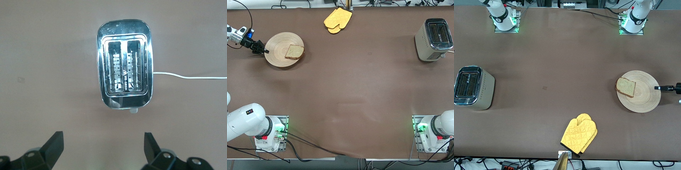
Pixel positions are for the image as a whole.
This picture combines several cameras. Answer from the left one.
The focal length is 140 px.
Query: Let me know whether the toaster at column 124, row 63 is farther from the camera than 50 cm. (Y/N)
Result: N
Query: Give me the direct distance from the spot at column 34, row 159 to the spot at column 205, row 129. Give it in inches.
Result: 27.2
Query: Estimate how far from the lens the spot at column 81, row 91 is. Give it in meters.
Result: 0.580
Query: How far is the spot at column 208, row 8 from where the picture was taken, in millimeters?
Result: 522
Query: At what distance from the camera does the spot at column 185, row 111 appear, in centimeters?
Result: 58.7
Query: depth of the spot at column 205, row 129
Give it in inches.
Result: 23.5
